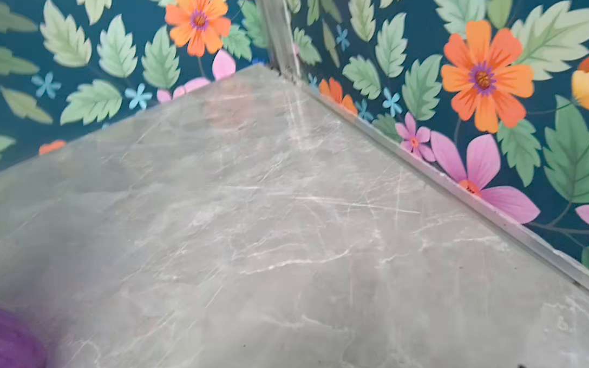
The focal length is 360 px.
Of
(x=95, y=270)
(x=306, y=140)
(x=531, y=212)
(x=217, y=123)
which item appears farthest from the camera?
(x=217, y=123)

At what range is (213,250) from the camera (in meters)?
0.308

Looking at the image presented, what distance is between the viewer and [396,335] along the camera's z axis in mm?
223

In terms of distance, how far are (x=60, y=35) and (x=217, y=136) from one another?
0.719 feet

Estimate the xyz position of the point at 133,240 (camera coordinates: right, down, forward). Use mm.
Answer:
(-141, 47, 336)

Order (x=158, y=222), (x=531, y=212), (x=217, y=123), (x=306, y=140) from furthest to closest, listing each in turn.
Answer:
(x=217, y=123) > (x=306, y=140) > (x=158, y=222) > (x=531, y=212)

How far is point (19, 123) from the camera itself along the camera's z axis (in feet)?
1.582

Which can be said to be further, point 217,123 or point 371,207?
point 217,123

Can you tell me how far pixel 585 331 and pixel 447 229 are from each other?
0.107m

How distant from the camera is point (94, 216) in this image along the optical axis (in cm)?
37.3

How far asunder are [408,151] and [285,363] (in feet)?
0.778

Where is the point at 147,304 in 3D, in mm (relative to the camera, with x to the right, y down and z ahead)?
(-109, 85, 282)

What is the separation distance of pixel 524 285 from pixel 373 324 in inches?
4.25

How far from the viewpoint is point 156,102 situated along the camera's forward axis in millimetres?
544

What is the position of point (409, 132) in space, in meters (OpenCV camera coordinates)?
(0.123, -0.050, 0.376)

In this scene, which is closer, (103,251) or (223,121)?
(103,251)

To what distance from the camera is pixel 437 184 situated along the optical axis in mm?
328

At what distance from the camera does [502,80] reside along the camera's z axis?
0.910 feet

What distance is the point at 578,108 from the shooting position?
236mm

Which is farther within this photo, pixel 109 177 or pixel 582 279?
pixel 109 177

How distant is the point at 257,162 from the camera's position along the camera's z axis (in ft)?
1.280

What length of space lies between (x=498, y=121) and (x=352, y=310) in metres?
0.188

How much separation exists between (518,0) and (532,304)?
0.643 ft
